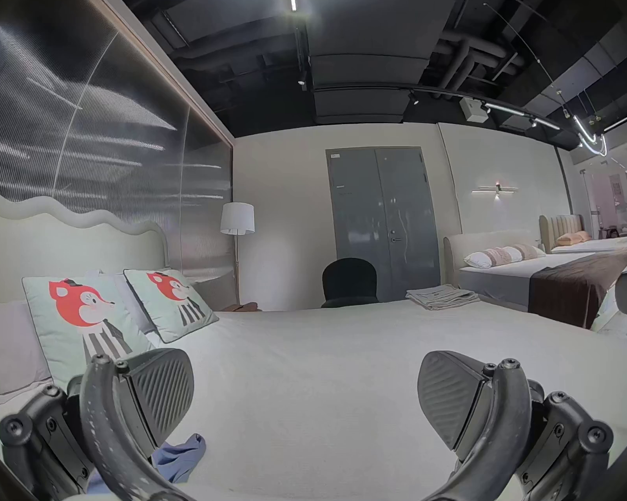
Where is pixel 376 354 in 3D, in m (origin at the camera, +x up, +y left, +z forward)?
(-0.306, -0.187, 0.593)

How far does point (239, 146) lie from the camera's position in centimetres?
297.4

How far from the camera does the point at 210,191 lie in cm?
232.4

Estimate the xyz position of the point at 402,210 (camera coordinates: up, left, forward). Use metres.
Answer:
(0.542, -1.203, 2.838)

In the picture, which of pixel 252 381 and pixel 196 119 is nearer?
pixel 252 381

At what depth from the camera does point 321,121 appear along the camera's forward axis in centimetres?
286.8

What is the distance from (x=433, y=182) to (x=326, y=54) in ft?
7.246

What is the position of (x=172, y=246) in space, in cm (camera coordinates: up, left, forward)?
(3.1, 115.1, 158.8)

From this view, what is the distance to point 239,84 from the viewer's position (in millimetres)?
2800

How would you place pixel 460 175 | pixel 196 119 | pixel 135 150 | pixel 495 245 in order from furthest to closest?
1. pixel 460 175
2. pixel 495 245
3. pixel 196 119
4. pixel 135 150

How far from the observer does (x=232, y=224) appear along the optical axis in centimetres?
213.3

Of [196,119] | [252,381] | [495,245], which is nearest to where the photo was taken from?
[252,381]

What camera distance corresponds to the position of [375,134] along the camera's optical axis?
288.9 centimetres

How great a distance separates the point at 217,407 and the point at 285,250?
2502 mm

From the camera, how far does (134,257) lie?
106.5 cm

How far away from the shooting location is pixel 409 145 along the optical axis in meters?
2.862

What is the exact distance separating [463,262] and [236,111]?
13.237 feet

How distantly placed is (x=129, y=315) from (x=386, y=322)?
3.291ft

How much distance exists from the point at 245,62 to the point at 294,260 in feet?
9.779

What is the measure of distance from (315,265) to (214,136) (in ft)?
7.016

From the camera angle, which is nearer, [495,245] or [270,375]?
[270,375]

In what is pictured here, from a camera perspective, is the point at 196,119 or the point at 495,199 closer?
the point at 196,119

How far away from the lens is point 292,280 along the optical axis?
2.809 metres
